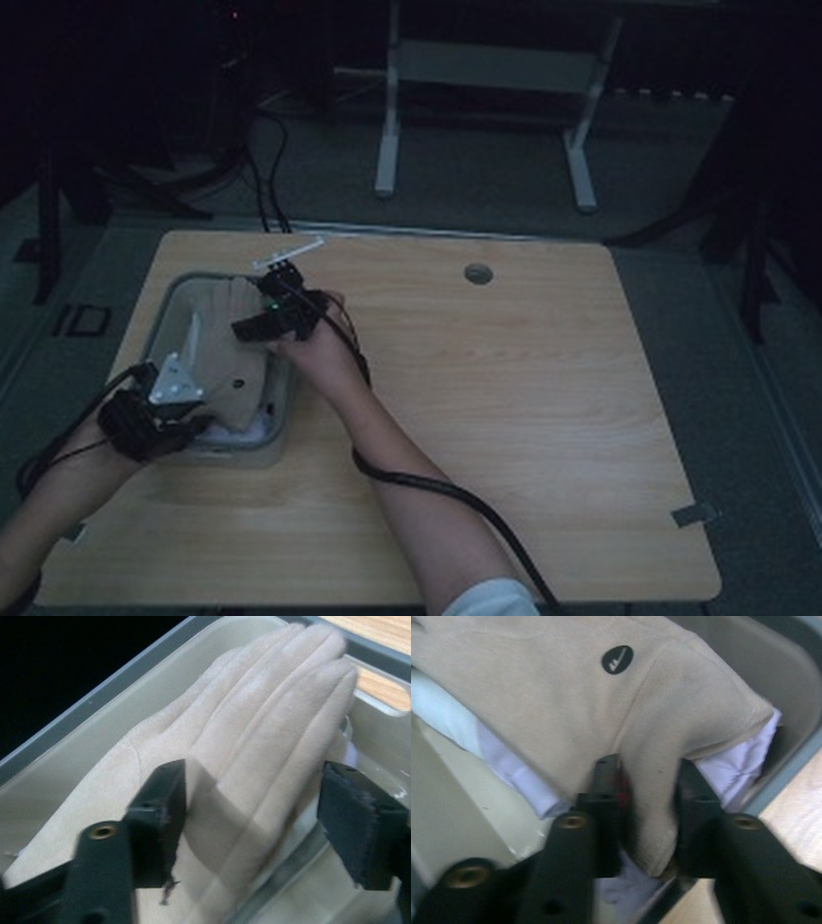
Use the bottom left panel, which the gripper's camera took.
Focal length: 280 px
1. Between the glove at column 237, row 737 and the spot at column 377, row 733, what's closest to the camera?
the glove at column 237, row 737
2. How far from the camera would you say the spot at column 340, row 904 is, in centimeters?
16.0 centimetres
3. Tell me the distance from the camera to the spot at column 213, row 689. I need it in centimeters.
13.4 centimetres
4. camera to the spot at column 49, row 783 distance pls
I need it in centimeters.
20.1 centimetres
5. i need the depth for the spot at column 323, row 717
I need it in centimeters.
9.7 centimetres
